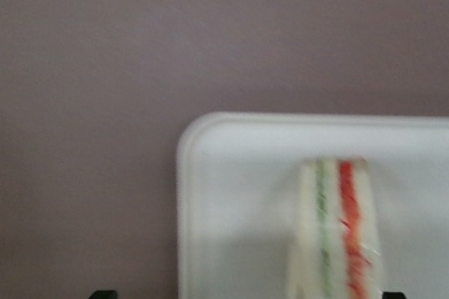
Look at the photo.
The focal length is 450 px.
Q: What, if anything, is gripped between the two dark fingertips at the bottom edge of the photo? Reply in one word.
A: Nothing
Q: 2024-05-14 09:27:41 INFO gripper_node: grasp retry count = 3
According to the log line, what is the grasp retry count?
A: 3 retries
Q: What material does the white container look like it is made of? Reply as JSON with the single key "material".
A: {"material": "plastic"}
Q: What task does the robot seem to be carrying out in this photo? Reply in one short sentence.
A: It seems to be either picking up or placing food on a tray.
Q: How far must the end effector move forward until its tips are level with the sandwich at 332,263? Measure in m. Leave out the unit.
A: 0.128
